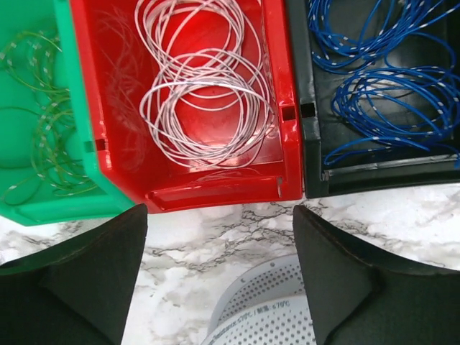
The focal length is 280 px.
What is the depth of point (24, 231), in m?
0.289
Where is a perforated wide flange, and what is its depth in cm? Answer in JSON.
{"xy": [254, 283], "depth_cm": 22.7}
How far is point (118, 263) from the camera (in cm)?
11.0
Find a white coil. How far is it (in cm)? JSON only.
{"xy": [182, 78], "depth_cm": 22.5}
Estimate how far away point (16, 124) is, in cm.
24.4
